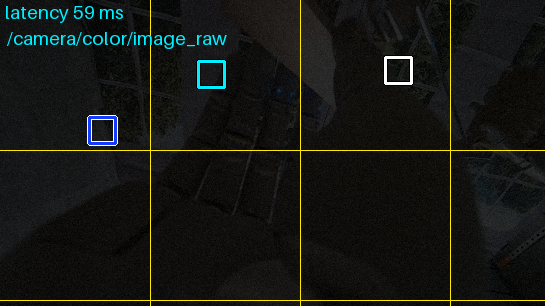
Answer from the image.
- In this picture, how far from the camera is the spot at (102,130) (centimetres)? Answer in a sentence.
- From the lens, the spot at (102,130) is about 82.8 centimeters away.
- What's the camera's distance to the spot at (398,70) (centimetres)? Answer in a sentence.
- The estimated depth of the spot at (398,70) from the camera is 62.8 centimeters.
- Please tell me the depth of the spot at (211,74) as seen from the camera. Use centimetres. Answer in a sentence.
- The spot at (211,74) has a depth from the camera of 68.3 centimeters.
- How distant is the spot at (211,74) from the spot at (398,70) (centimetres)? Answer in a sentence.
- A string stretched from the spot at (398,70) to the spot at (211,74) would measure 52.6 centimeters.
